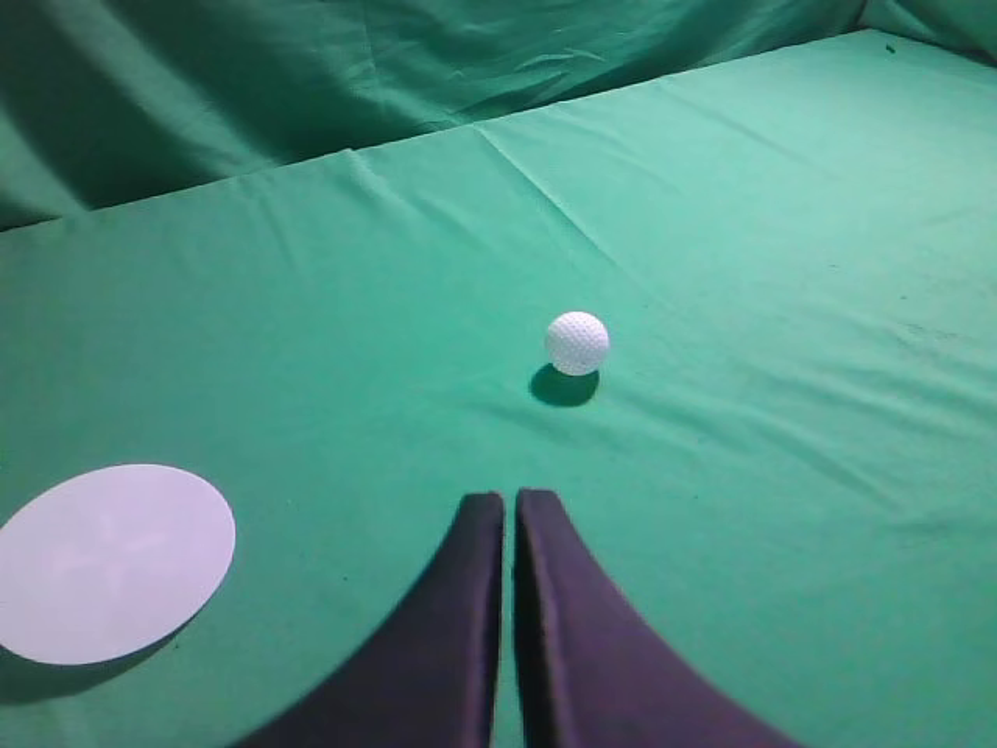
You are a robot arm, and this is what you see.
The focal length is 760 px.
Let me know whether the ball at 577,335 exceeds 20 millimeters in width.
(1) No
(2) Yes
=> (2) Yes
